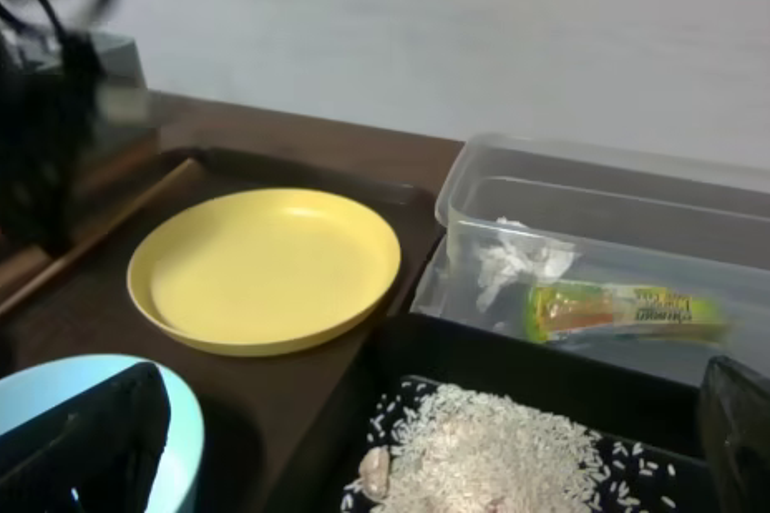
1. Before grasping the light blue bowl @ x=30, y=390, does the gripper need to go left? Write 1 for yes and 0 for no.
1
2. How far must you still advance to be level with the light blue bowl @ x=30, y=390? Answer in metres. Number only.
0.114
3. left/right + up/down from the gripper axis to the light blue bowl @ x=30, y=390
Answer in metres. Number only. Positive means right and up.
[-0.179, -0.104]
